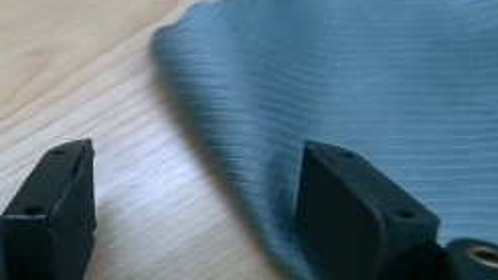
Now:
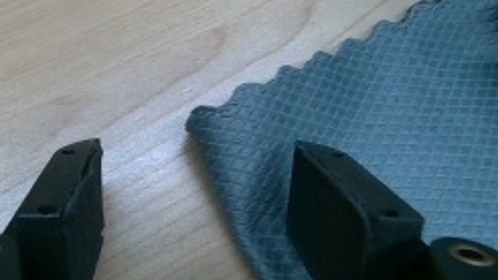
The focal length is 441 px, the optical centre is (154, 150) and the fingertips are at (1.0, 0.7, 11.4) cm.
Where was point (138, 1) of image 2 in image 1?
out of view
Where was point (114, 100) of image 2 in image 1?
[83, 48]
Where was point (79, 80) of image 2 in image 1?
[52, 33]
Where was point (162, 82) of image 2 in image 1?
[126, 30]
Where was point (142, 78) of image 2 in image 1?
[108, 28]
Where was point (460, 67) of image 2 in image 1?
[399, 0]
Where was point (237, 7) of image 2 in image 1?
out of view
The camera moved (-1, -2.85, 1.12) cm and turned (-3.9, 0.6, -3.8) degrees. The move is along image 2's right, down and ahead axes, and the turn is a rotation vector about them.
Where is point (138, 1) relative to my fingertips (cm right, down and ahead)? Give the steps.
Match in image 1: out of view, so can't triangulate
Estimated depth: about 13.8 cm
Right of the camera = (x - centre x) * depth / focal length = (138 - 154) * 13.8 / 441 = -0.5 cm
Down from the camera = (y - centre y) * depth / focal length = (1 - 150) * 13.8 / 441 = -4.7 cm
From the fingertips = (right, down, depth) - fingertips = (-0.5, -4.7, 13.8) - (1.0, 0.7, 11.4) = (-1.5, -5.4, 2.4) cm
Between the fingers? no
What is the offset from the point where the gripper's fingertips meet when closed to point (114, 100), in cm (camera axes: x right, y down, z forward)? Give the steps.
Match in image 1: (83, 48)
Lens distortion: small
With the camera's turn undone = (83, 48) rotated by (3.9, -0.6, 3.8) degrees = (85, 11)
Parallax in y = 11 - 100 = -89 px
Pixels from centre = 11 - 150 = -139 px
Depth = (focal length * move down - pixels from centre * move ahead) / parallax = (441 * (-2.85) - (-139) * 1.12) / (-89) = (-1256.85 - (-155.68)) / (-89) = -1101.17 / (-89) = 12.4 cm
Right of the camera = (x - centre x) * depth / focal length = (114 - 154) * 12.4 / 441 = -1.1 cm
Down from the camera = (y - centre y) * depth / focal length = (100 - 150) * 12.4 / 441 = -1.4 cm
From the fingertips = (right, down, depth) - fingertips = (-1.1, -1.4, 12.4) - (1.0, 0.7, 11.4) = (-2.1, -2.1, 1.0) cm
Between the fingers? no
